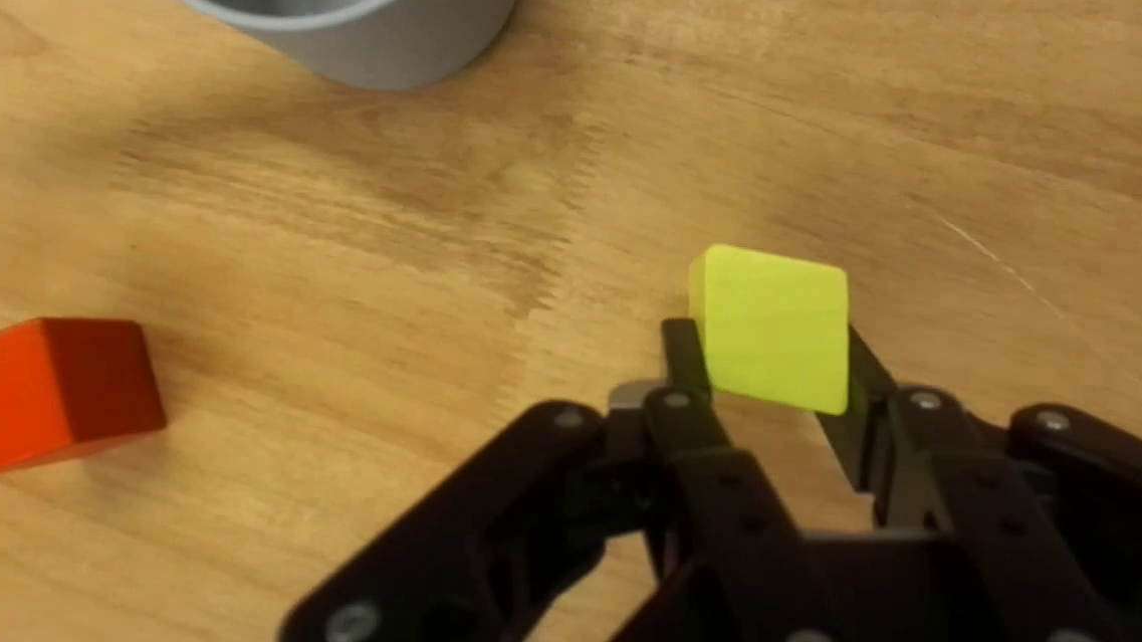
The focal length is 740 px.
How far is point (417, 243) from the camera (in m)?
0.205
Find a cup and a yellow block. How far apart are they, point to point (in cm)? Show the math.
Cup: at (409, 44), depth ≈ 17.3 cm
Yellow block: at (776, 330), depth ≈ 14.5 cm
Difference across the image ≈ 10.4 cm
Depth difference = 17.3 - 14.5 = 2.8 cm
Distance = √(difference across the image² + depth difference²) = √(10.4² + 2.8²) = 10.8 cm
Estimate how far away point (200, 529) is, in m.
0.204
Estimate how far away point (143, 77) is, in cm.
21.6
